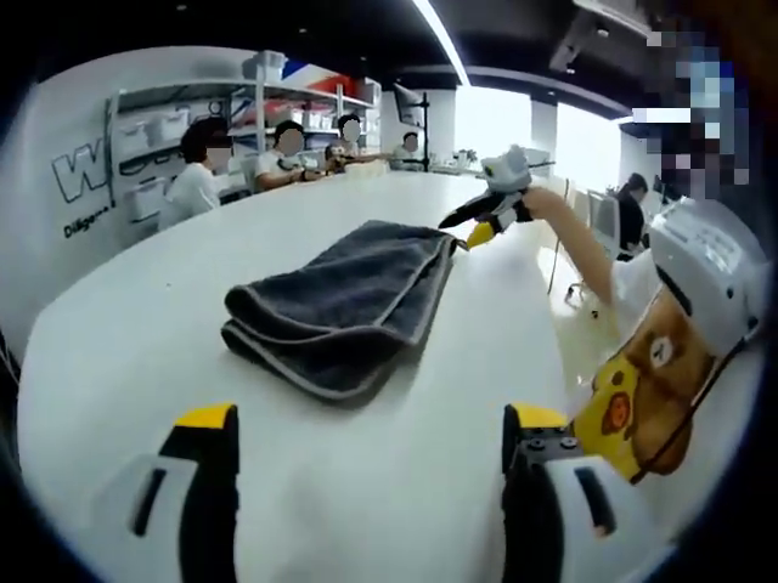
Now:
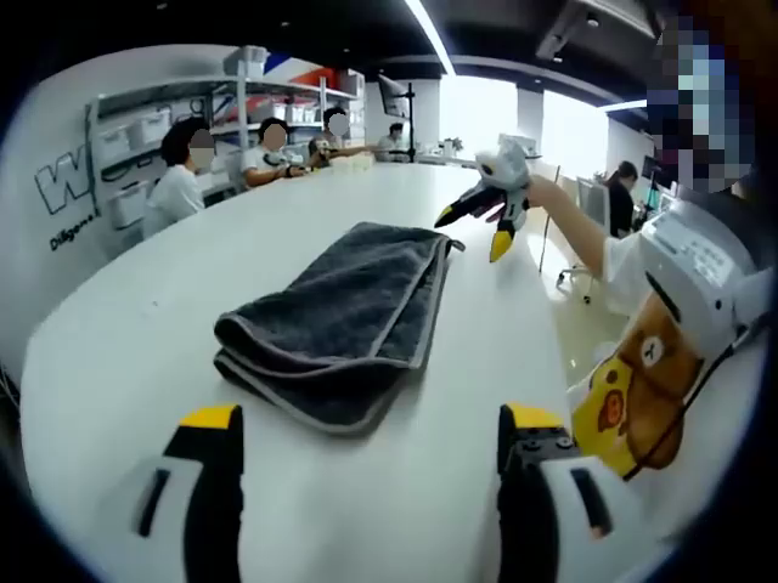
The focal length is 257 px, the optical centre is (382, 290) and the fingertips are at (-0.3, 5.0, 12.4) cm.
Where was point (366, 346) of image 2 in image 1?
[367, 323]
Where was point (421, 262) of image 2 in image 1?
[425, 256]
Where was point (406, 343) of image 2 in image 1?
[406, 324]
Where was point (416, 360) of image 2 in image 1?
[415, 336]
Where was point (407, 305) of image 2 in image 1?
[409, 292]
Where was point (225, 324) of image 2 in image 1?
[235, 295]
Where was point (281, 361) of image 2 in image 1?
[285, 327]
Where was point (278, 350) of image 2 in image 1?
[283, 317]
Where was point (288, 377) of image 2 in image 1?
[291, 343]
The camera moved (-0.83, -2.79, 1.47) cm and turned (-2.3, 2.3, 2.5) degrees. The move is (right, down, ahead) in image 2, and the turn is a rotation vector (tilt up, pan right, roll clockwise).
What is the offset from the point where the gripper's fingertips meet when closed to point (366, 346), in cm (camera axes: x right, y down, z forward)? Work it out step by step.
In image 1: (367, 323)
Lens distortion: small
Without the rotation = (367, 323) rotated by (2.3, -2.3, -2.5) degrees = (358, 313)
Parallax in y = 313 - 346 = -33 px
Pixels from centre = 313 - 290 = 23 px
Depth = (focal length · move down - pixels from centre · move ahead) / parallax = (257 · (-2.79) - 23 · 1.47) / (-33) = (-717.03 - 33.81) / (-33) = -750.84 / (-33) = 22.8 cm
Right of the camera = (x - centre x) · depth / focal length = (366 - 382) · 22.8 / 257 = -1.4 cm
Down from the camera = (y - centre y) · depth / focal length = (346 - 290) · 22.8 / 257 = 5.0 cm
Offset = (right, down, depth) - fingertips = (-1.4, 5.0, 22.8) - (-0.3, 5.0, 12.4) = (-1.1, 0.0, 10.4) cm
Would closing now pinch that exact spot? no
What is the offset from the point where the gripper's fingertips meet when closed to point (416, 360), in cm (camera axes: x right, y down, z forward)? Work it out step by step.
In image 1: (415, 336)
Lens distortion: small
Without the rotation = (415, 336) rotated by (2.3, -2.3, -2.5) degrees = (406, 324)
Parallax in y = 324 - 360 = -36 px
Pixels from centre = 324 - 290 = 34 px
Depth = (focal length · move down - pixels from centre · move ahead) / parallax = (257 · (-2.79) - 34 · 1.47) / (-36) = (-717.03 - 49.98) / (-36) = -767.01 / (-36) = 21.3 cm
Right of the camera ≈ 2.9 cm
Down from the camera ≈ 6.0 cm
Offset = (right, down, depth) - fingertips = (2.9, 6.0, 21.3) - (-0.3, 5.0, 12.4) = (3.2, 1.0, 8.9) cm
Would closing now pinch that exact spot? no
